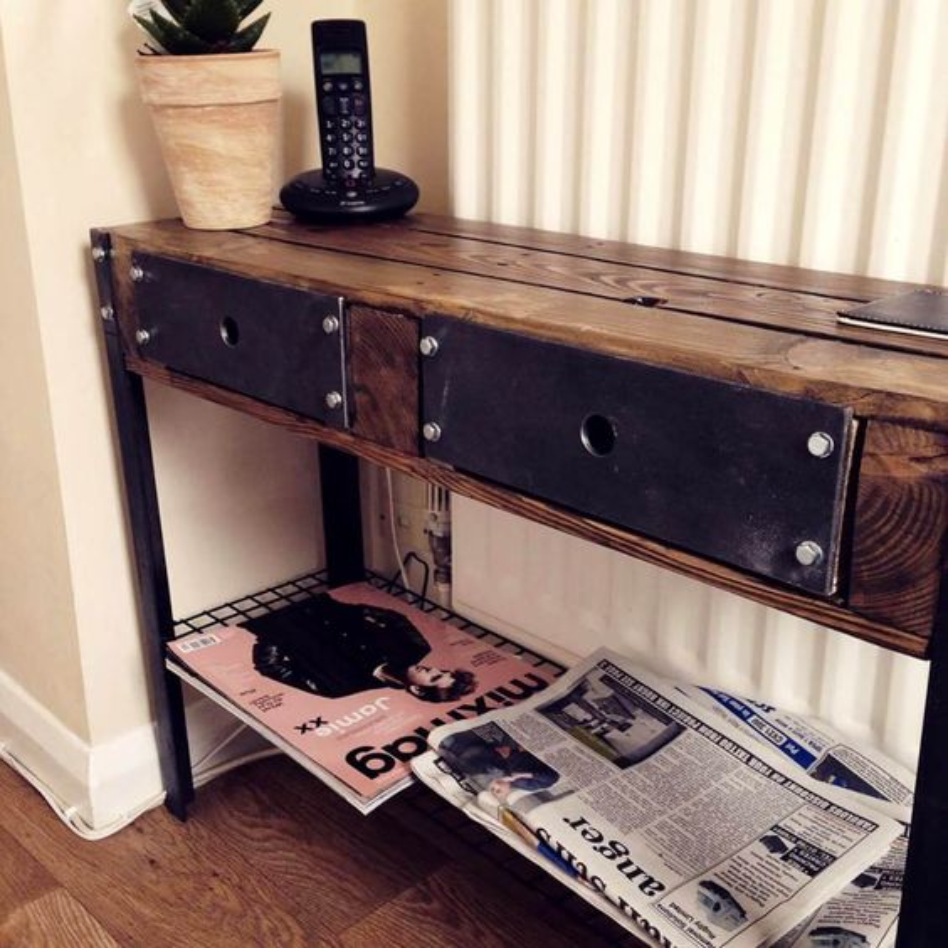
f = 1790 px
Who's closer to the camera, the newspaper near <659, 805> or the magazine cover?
the newspaper
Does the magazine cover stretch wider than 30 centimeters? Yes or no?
no
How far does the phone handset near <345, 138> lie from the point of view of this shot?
about 145 centimeters
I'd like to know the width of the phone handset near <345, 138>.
about 4 centimeters
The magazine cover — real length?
about 31 centimeters
